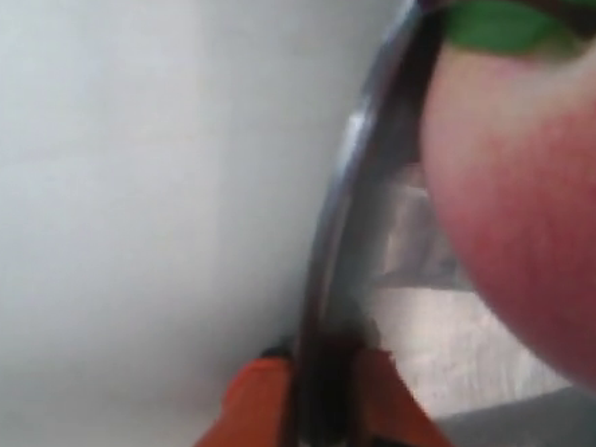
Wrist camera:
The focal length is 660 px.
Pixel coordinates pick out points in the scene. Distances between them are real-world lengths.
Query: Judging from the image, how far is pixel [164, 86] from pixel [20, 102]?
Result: about 0.020 meters
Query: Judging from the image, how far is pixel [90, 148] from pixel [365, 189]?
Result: about 0.042 meters
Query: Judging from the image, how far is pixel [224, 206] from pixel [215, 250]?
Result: about 0.008 meters
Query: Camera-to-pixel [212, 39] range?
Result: about 0.097 meters
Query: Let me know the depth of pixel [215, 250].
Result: about 0.112 meters
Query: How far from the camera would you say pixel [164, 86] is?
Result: about 0.098 meters
